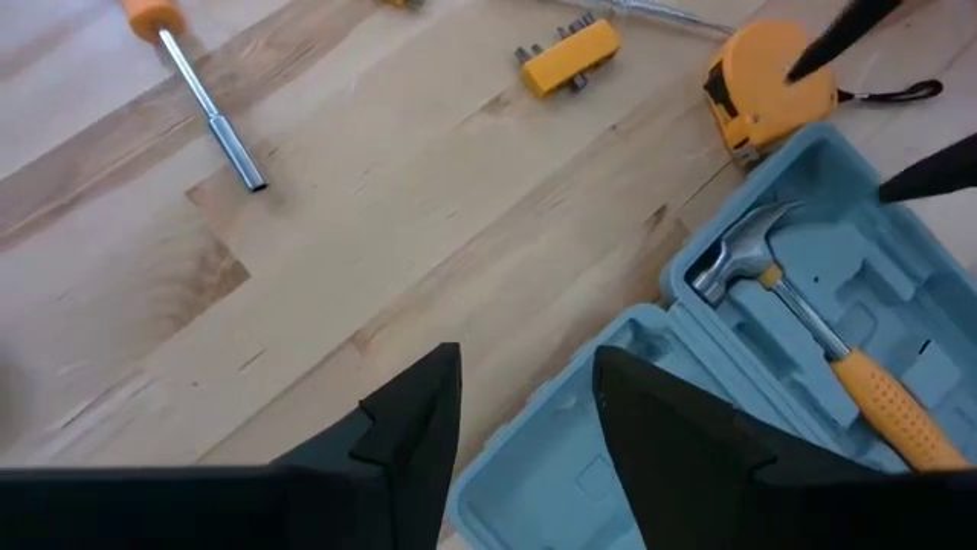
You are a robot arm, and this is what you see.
Prompt: Which arrow key, right or left, moves a cursor on this image from the hammer located at (741, 260) toward the orange-handled driver located at (157, 22)?
Response: Left.

Prompt: If someone behind the camera can't find the orange-handled driver located at (157, 22), should I say check to the left or right of the hammer located at (741, 260)?
Response: Left.

Prompt: Measuring distance in pixels from the image's bottom edge, which of the hammer located at (741, 260) or the orange-handled driver located at (157, 22) is closer?
Response: The hammer.

